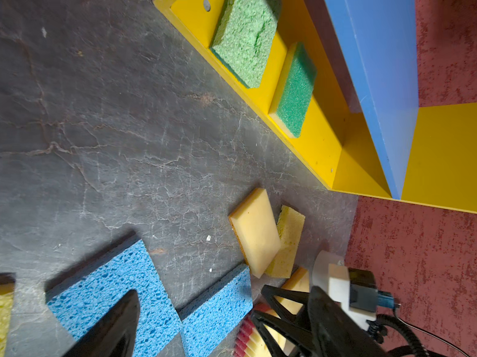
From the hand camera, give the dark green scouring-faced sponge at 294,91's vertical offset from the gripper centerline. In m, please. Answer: up by 0.062 m
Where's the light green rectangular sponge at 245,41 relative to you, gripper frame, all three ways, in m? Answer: right by 0.028 m; up by 0.116 m; forward by 0.211 m
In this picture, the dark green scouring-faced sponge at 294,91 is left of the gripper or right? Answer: right
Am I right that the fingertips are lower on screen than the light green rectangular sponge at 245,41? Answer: yes
